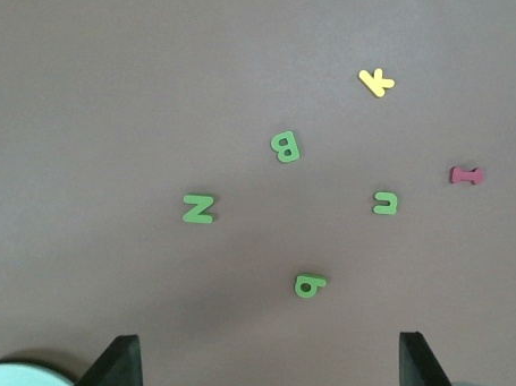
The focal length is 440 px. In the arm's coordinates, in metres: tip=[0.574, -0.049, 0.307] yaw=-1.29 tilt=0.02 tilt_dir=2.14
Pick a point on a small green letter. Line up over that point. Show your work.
Small green letter: at (286, 147)
Where the gripper would land: (291, 201)
Offset right in the image ≈ -0.005 m
Offset up in the image ≈ 0.058 m
Image right, in the arm's axes = (cos(yaw), sin(yaw)) = (cos(-1.29), sin(-1.29)) = (0.277, -0.961)
Image up, in the arm's axes = (-sin(yaw), cos(yaw)) = (0.961, 0.277)
Move = offset right * image right + offset up * image up = -0.005 * (0.277, -0.961) + 0.058 * (0.961, 0.277) = (0.054, 0.021) m
Goal = tip + move = (0.574, -0.049) + (0.054, 0.021) = (0.628, -0.028) m
Length of the move = sqrt(0.054^2 + 0.021^2) = 0.058 m
Lined up before the move (within 0.02 m)? 0.058 >= 0.02, so no
